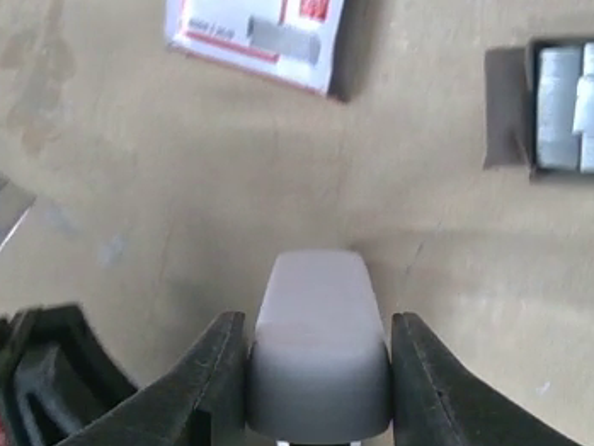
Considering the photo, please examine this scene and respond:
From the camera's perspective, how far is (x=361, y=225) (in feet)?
0.85

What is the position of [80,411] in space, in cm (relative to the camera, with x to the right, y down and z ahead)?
(-6.7, 5.9, 23.2)

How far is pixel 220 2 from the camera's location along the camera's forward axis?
25.1 centimetres

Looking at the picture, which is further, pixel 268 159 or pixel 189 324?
pixel 189 324

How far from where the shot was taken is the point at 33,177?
1.140 feet

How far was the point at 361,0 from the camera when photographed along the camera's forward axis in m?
0.24

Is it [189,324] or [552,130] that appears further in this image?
[189,324]

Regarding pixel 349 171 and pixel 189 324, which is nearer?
pixel 349 171

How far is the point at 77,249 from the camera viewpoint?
0.34 m

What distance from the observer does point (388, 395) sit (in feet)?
0.43

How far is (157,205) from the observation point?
0.31 meters

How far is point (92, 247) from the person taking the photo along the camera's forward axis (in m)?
0.34

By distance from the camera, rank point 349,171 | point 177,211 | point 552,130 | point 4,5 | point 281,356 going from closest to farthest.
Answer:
point 281,356, point 552,130, point 349,171, point 177,211, point 4,5

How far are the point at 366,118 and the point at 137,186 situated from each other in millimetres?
113

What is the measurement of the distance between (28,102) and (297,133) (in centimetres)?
14.2

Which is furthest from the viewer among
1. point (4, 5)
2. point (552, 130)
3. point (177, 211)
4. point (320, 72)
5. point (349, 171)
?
point (4, 5)

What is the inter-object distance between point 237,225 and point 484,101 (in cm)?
10.9

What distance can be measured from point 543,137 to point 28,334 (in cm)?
17.4

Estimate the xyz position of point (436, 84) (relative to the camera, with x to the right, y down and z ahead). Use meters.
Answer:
(0.044, -0.044, 0.233)

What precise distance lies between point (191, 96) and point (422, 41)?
0.317 feet

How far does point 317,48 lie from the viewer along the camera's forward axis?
0.771 ft

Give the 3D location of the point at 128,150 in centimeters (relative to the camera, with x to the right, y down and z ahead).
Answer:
(-6.9, -3.0, 31.1)

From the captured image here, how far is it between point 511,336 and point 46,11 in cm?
23.0
